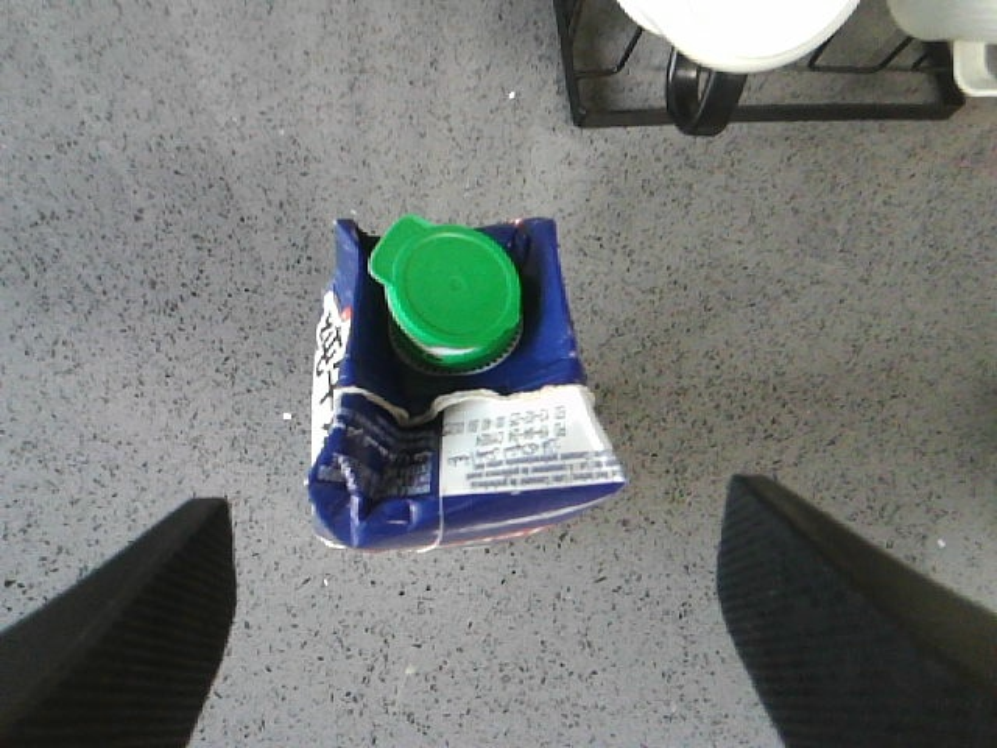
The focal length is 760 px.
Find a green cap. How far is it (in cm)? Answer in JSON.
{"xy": [447, 279], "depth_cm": 17.1}
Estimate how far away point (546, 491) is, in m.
0.156
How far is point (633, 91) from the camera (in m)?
0.420
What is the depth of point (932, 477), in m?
0.390
